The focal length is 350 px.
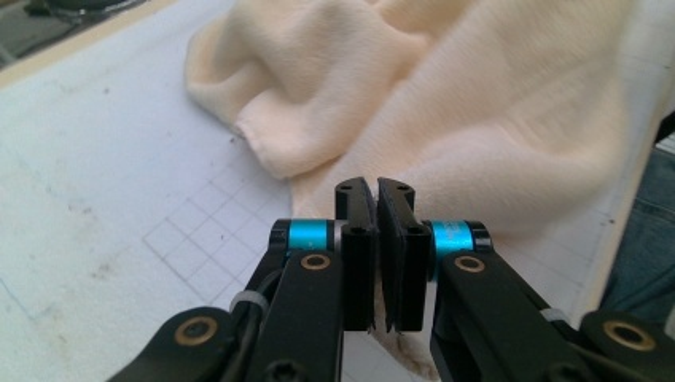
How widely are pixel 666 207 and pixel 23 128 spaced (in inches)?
22.42

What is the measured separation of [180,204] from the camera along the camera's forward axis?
0.795 feet

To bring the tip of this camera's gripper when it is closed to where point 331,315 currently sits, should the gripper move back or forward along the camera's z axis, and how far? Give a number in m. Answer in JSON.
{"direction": "back", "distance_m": 0.056}

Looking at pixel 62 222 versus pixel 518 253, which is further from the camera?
pixel 62 222

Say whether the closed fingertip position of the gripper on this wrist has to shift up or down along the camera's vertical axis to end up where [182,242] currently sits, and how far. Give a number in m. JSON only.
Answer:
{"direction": "down", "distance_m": 0.026}

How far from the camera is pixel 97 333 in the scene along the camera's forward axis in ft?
0.630

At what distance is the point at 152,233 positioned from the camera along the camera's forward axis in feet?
0.754

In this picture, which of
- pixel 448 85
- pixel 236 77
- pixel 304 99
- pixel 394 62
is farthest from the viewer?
pixel 236 77

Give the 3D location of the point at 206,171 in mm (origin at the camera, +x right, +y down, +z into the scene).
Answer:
(-99, -15, 260)

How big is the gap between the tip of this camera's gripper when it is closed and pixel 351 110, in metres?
0.131

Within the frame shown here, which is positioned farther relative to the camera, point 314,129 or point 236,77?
point 236,77

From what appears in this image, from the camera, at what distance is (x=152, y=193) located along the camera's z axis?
25.0 centimetres

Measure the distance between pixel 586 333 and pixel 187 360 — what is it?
0.204ft

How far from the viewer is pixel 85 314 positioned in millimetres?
199

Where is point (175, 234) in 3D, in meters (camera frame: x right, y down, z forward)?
(-0.107, 0.029, 0.228)

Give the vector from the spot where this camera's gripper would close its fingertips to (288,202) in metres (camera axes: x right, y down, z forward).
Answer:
(-0.043, 0.001, 0.126)

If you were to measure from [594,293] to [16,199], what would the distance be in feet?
1.274

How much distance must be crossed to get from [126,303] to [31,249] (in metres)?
0.087

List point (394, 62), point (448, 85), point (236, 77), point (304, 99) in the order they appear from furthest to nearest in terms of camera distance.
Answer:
point (236, 77), point (304, 99), point (394, 62), point (448, 85)

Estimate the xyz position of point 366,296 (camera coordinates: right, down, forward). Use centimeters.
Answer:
(0.7, 2.6, 8.4)

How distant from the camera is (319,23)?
0.232 meters

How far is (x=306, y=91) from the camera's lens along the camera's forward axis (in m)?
0.244

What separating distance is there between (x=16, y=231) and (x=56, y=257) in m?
0.043

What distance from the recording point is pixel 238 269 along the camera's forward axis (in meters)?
0.211

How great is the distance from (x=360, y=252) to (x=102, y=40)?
0.440 metres

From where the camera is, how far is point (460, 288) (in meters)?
0.065

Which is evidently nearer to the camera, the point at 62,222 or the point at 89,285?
the point at 89,285
